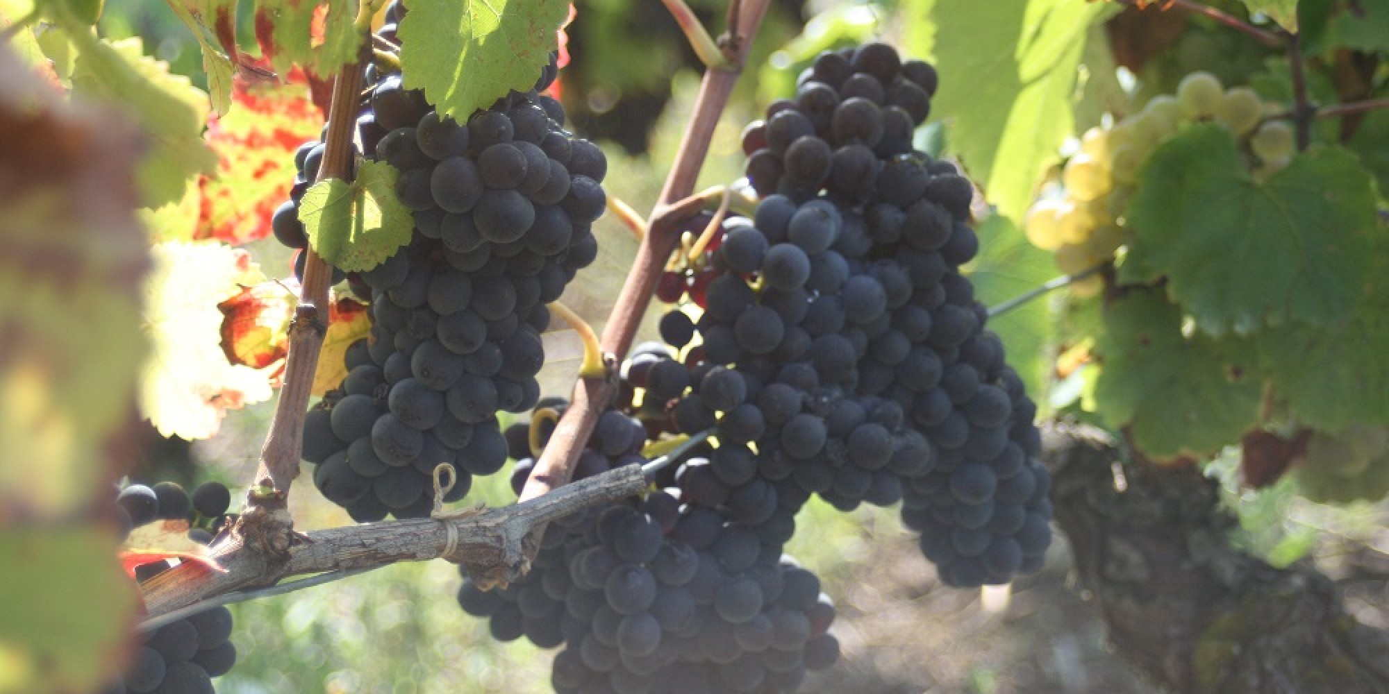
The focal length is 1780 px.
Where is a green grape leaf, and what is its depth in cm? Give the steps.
Location: (1250, 232)
Edge pixels: (1128, 212), (1369, 251)
Span in pixels = √((1369 - 1128)² + (251 - 212)²) = 244 px
Physical span ≈ 10.4 cm
Depth = focal length · physical span / span in pixels = 1780 · 10.4 / 244 = 75.9 cm
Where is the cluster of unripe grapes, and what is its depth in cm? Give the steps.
Location: (1122, 161)
Edge pixels: (1033, 241), (1256, 91)
Span in pixels = √((1256 - 1033)² + (241 - 91)²) = 269 px
Physical span ≈ 12.2 cm
Depth = focal length · physical span / span in pixels = 1780 · 12.2 / 269 = 80.7 cm
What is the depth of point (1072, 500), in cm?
90.9
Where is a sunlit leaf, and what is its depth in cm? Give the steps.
Location: (194, 340)
Edge pixels: (194, 241), (194, 437)
Span in pixels = 437 - 241 = 196 px
Physical span ≈ 6.3 cm
Depth = focal length · physical span / span in pixels = 1780 · 6.3 / 196 = 57.2 cm
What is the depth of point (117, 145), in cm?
30.9
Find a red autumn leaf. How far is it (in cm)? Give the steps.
Location: (254, 155)
Edge pixels: (222, 240), (290, 75)
Span in pixels = √((290 - 222)² + (240 - 75)²) = 178 px
Physical span ≈ 6.5 cm
Depth = focal length · physical span / span in pixels = 1780 · 6.5 / 178 = 65.0 cm
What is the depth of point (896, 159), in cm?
67.5
